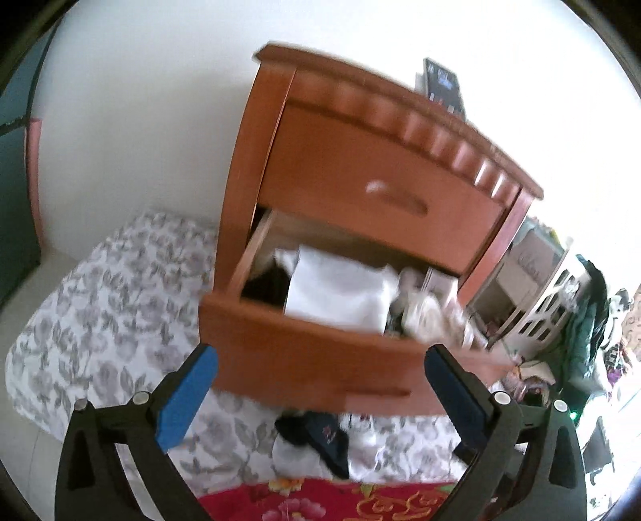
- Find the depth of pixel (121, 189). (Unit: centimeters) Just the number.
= 65.3
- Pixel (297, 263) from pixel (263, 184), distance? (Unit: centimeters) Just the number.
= 11.9
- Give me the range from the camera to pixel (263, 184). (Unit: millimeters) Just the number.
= 315
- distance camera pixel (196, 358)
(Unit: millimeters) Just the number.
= 90
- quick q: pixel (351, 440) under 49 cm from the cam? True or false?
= True.
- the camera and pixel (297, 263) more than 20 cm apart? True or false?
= True.
